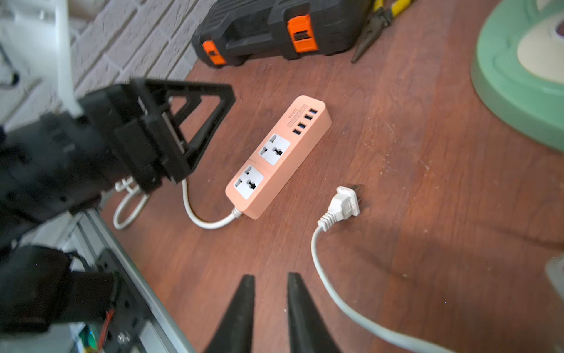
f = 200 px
Question: hey, could you tell me where the salmon-pink rectangular power strip is compared to the gripper's fingertips? i'd like x, y, z in mm, with the camera's axes being x right, y down, z forward.
Answer: (-12, -48, 141)

Question: Along the camera axes (x right, y down, z forward), how far is the small white plug from the camera in each direction? Give signed values in mm.
Answer: (68, 29, 189)

